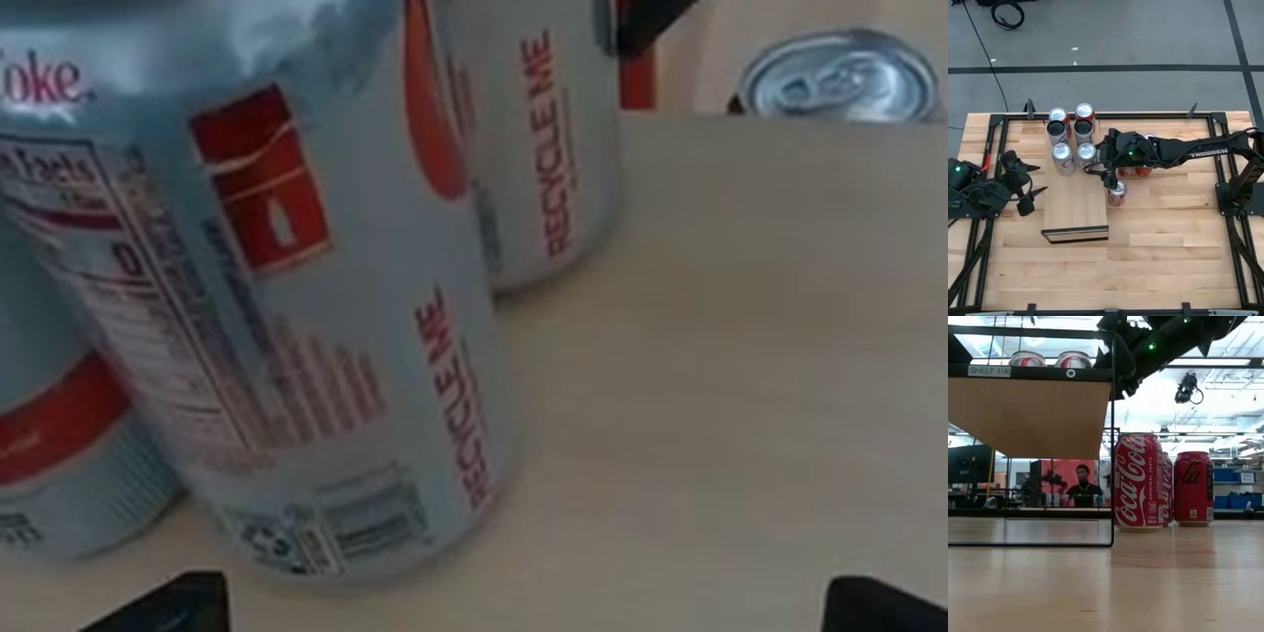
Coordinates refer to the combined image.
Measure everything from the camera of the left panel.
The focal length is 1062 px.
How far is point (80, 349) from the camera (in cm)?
18.2
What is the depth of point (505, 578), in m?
0.201
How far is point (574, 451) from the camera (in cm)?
21.5
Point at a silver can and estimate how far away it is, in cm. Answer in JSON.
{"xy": [221, 212], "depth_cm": 12.6}
